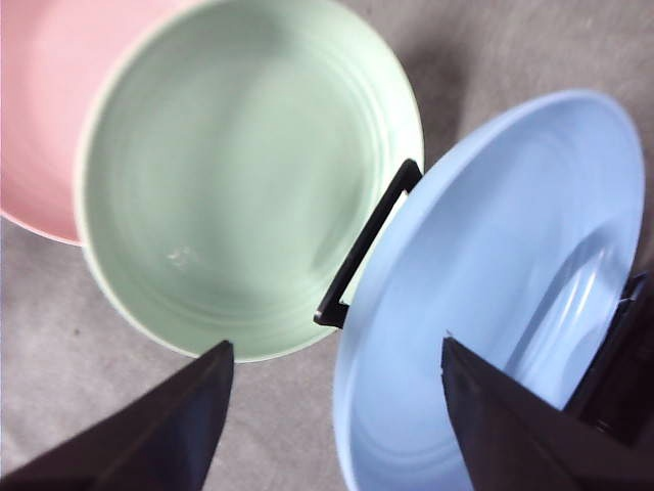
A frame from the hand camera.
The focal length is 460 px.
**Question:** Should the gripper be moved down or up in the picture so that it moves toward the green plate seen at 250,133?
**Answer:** Up.

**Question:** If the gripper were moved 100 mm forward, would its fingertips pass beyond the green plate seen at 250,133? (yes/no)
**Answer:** No.

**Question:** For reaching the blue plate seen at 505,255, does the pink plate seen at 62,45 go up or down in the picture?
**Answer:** Down.

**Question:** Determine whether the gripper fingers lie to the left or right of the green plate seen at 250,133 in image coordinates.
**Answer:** Right.

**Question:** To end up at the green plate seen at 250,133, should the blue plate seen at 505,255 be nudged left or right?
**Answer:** Left.

